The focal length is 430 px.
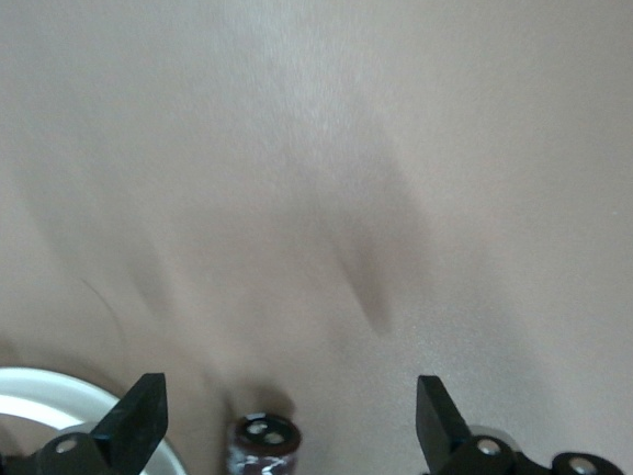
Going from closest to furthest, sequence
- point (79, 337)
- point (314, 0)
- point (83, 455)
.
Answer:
point (83, 455), point (314, 0), point (79, 337)

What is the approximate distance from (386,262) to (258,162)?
6.8 centimetres

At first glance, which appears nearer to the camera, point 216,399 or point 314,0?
point 314,0

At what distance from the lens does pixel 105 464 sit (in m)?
0.091

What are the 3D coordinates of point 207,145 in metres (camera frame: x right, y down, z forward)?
(-0.045, -0.039, 0.177)

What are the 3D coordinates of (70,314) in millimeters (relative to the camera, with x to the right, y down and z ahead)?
(-110, 34, 189)

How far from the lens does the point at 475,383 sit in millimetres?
184

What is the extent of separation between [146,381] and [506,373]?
0.479 feet

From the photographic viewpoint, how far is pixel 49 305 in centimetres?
18.9

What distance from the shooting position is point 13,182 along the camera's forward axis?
183mm

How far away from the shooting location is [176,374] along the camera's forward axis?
7.48 inches

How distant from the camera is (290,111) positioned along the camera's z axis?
174 millimetres

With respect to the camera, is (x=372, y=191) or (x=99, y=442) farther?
(x=372, y=191)

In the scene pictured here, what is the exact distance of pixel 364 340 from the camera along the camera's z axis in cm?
18.4

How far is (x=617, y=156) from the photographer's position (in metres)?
0.171

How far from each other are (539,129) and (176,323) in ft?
0.568

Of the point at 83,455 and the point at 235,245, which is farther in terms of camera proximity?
the point at 235,245

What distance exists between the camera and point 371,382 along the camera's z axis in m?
0.187

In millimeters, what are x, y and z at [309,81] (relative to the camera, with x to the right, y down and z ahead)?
(-3, -63, 173)

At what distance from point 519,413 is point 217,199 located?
0.161 metres

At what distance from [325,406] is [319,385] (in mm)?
10

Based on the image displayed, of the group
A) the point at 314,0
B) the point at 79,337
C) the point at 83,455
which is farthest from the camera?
the point at 79,337

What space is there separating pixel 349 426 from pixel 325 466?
23 millimetres
